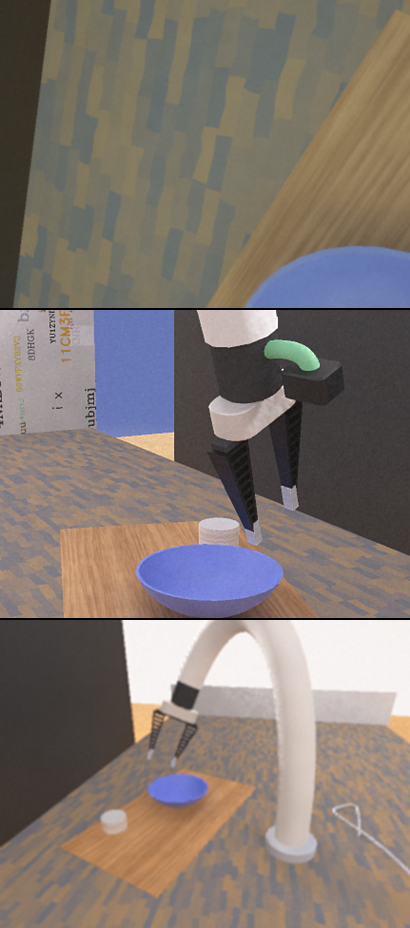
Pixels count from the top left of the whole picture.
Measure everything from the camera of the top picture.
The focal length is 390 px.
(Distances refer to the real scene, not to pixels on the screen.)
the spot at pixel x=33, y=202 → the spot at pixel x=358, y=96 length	9.9 inches
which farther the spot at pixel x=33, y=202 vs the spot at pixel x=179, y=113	the spot at pixel x=33, y=202
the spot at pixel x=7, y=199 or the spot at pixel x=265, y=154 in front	the spot at pixel x=265, y=154
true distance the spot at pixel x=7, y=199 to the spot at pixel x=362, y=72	21.5 inches
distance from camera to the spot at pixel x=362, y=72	7.7 inches
